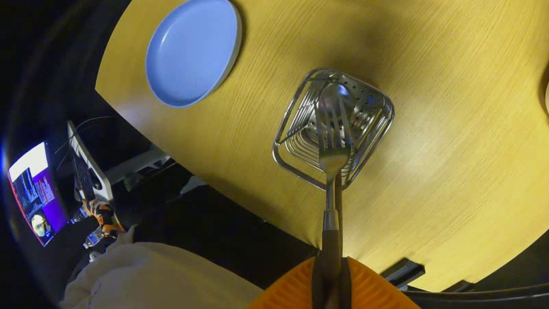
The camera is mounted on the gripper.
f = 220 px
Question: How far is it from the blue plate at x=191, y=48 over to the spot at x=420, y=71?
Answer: 12.5 inches

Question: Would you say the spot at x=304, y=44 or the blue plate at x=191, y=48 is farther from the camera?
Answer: The blue plate at x=191, y=48 is deeper.

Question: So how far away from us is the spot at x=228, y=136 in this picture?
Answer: That's 12.8 inches.

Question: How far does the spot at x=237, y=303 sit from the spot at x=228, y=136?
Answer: Looks like 10.1 inches.

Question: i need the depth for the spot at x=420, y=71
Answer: About 7.4 inches from the camera.

